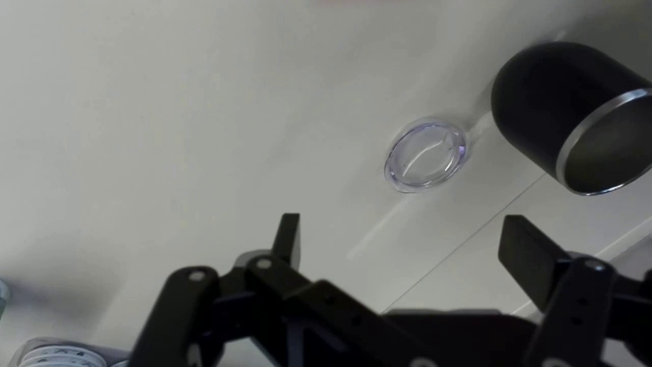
What distance is the spot at pixel <595, 164> from the camera at? I need it in inches. Just the number.
10.4
What distance separates the spot at pixel <540, 244> from the camera? I need it in inches. Just the number.
5.1
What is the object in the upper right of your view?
A black cup with a silver rim
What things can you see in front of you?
Black cup, clear lid, partly visible white round items
distance camera the spot at pixel <398, 180>
I need it in inches. Just the number.
14.8
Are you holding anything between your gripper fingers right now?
No, there is nothing between my gripper fingers.
Verify: the uncovered black cup located at <565, 109> has smaller depth from the camera than the spot at pixel <113, 103>. Yes or no?
Yes.
